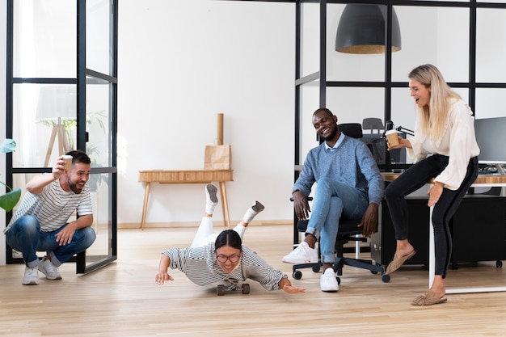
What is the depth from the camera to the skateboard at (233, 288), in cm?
395.7
